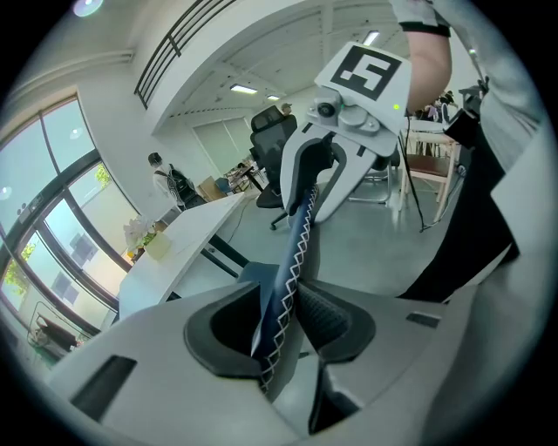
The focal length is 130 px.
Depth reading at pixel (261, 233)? 1.59 m
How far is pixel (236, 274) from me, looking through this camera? 1.15 m
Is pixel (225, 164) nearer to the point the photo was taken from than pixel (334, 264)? No
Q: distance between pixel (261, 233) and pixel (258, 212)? 0.53 m
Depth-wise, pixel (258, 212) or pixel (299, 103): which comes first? Pixel (258, 212)
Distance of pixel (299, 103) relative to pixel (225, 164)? 3.90 m
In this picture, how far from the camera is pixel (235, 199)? 0.56 m
